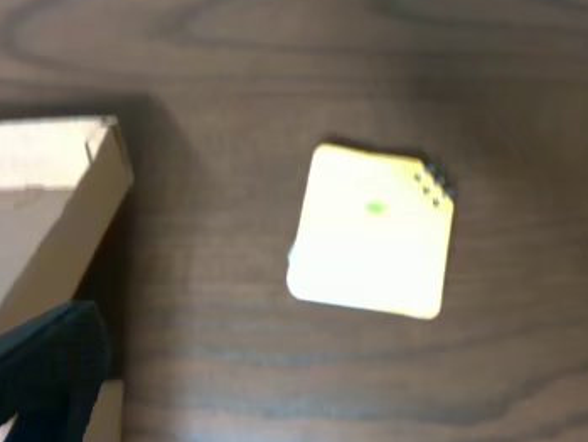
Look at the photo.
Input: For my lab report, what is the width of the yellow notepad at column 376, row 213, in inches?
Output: 3.1 inches
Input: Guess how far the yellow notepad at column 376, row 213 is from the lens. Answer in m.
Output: 0.295 metres
